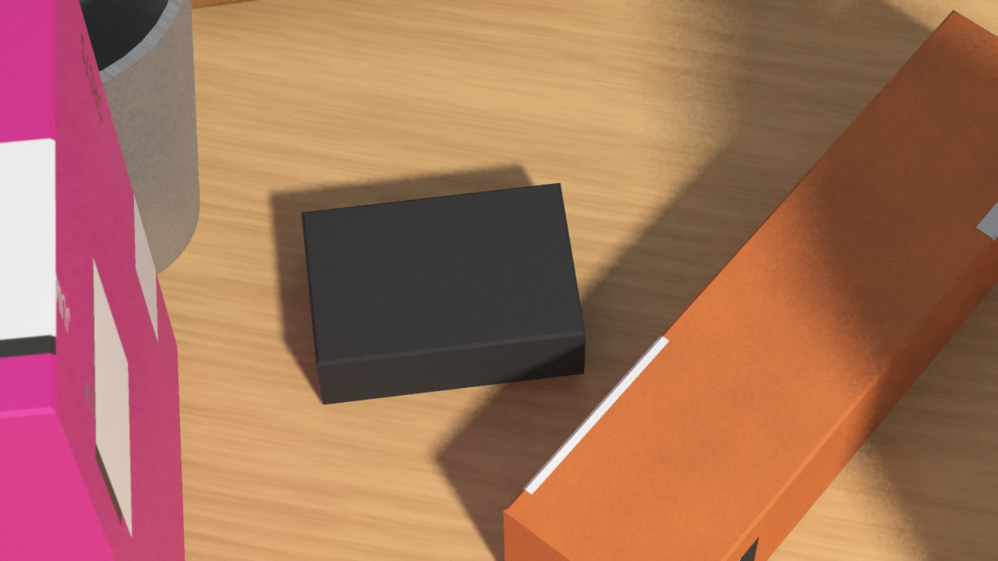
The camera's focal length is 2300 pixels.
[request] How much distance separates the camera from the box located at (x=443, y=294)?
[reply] Roughly 54.8 cm.
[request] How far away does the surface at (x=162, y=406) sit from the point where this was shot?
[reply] The depth is 52.1 cm.
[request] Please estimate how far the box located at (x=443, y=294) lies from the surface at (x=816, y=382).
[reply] Close to 9.2 cm.
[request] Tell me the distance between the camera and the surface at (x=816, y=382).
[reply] Estimated at 51.6 cm.
